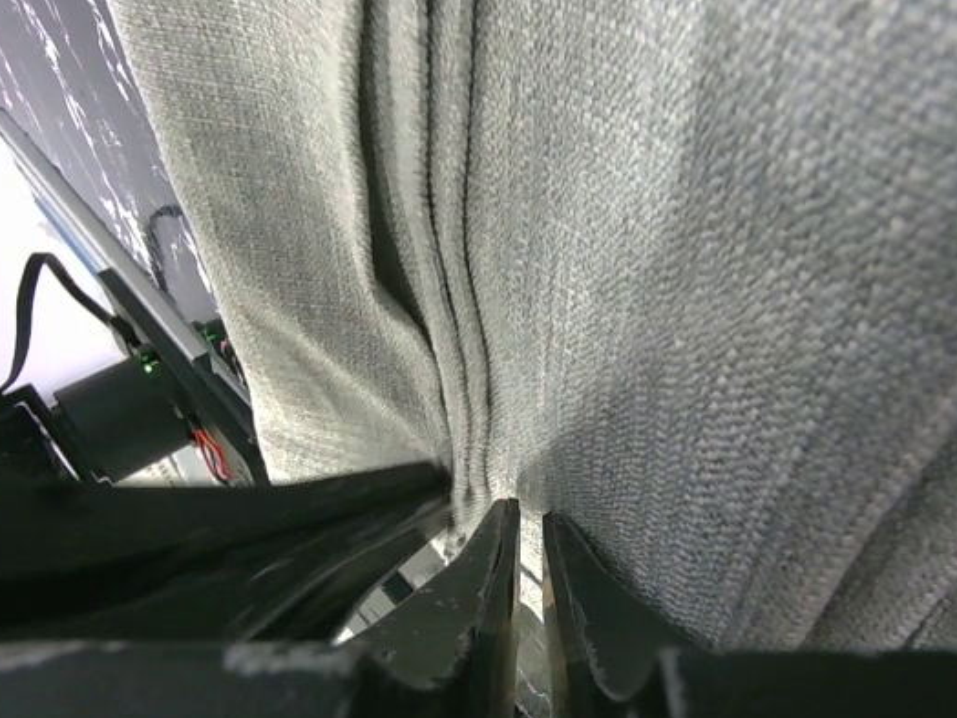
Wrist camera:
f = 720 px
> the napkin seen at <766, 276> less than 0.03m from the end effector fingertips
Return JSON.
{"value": false}
